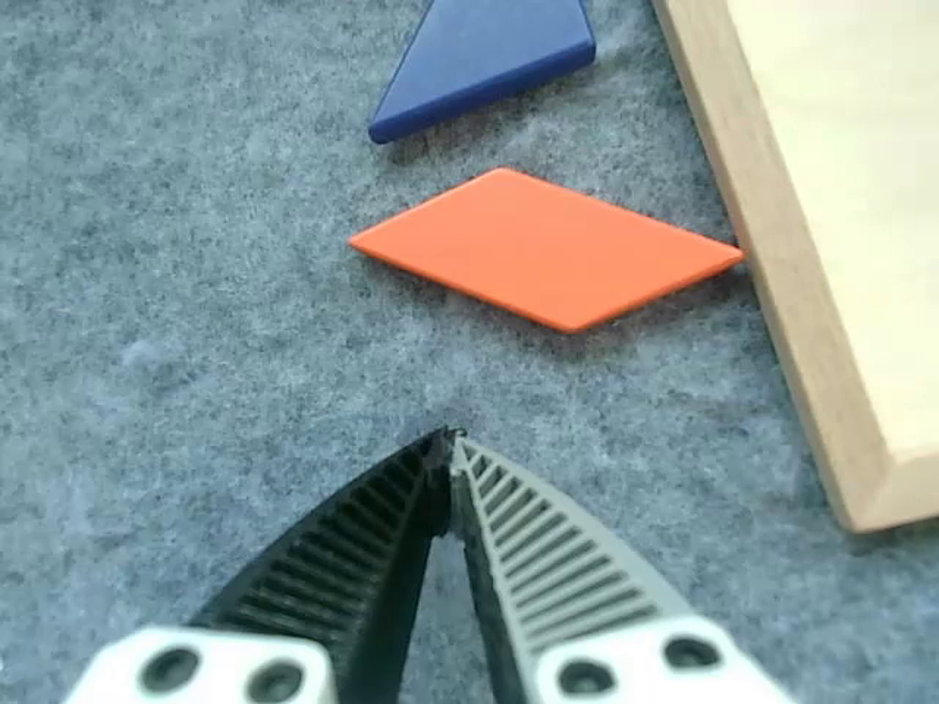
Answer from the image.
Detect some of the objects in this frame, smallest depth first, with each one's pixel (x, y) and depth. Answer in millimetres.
orange parallelogram block: [558, 257]; 123 mm
wooden tray: [817, 122]; 123 mm
blue triangle block: [464, 54]; 128 mm

